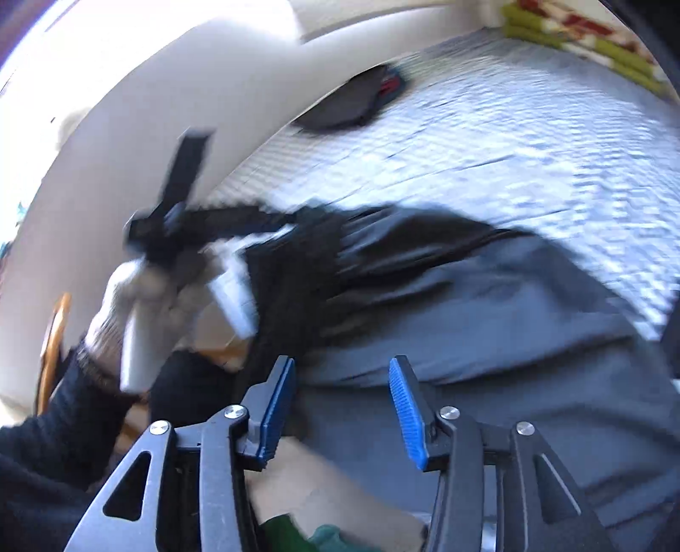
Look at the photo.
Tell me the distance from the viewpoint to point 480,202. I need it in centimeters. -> 28
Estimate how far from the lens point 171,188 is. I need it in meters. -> 0.19
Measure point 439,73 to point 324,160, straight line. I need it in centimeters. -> 47
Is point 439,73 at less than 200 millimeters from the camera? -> no
